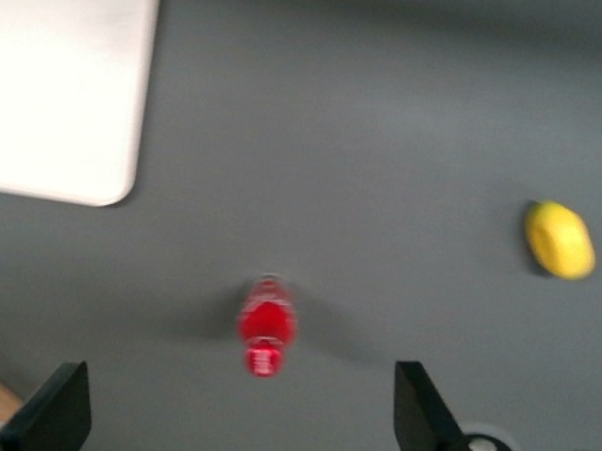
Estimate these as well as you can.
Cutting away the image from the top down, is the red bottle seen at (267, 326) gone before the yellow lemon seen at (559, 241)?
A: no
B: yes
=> A
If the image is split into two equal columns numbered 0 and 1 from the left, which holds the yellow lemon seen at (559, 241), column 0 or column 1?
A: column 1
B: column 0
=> A
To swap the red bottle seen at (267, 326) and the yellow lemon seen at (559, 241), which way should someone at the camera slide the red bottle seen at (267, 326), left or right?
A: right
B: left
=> A
